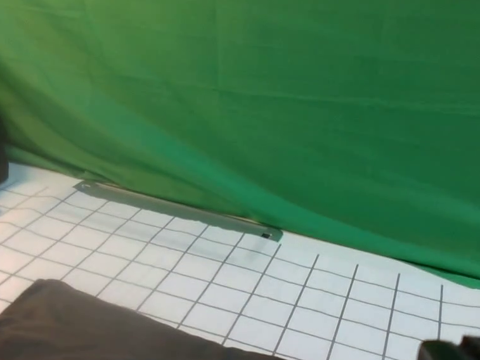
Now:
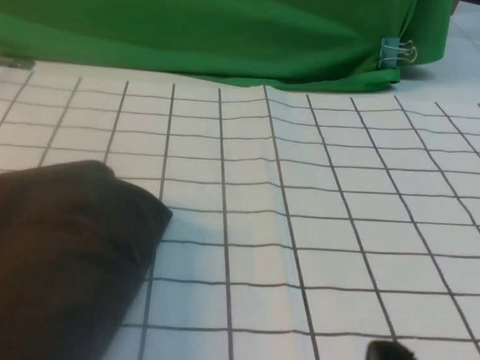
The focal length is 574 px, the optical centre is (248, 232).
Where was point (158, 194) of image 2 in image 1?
out of view
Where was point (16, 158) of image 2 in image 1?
[261, 334]
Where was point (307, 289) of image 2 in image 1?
out of view
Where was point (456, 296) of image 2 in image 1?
out of view
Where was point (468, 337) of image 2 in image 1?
out of view
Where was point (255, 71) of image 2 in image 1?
[479, 274]
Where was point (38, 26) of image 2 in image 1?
[293, 207]
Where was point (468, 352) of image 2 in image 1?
out of view
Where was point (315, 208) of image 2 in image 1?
out of view
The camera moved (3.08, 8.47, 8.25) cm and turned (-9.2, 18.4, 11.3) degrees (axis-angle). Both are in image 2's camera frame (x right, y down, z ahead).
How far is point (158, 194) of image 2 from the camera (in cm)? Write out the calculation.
Match in image 1: out of view, so can't triangulate
Depth by eye ≈ 44.3 cm
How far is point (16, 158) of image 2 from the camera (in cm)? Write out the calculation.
Match in image 1: (261, 334)
Lens distortion: small
Corrected for the turn = (261, 334) rotated by (9.2, -18.4, -11.3) degrees = (85, 257)
Disparity in y = 257 − 158 = 99 px
Pixels from centre = 257 − 232 = 25 px
Depth = (focal length × move down − pixels from centre × move ahead) / disparity = (574 × 8.47 − 25 × 8.25) / 99 = (4861.78 − 206.25) / 99 = 4655.53 / 99 = 47.0 cm
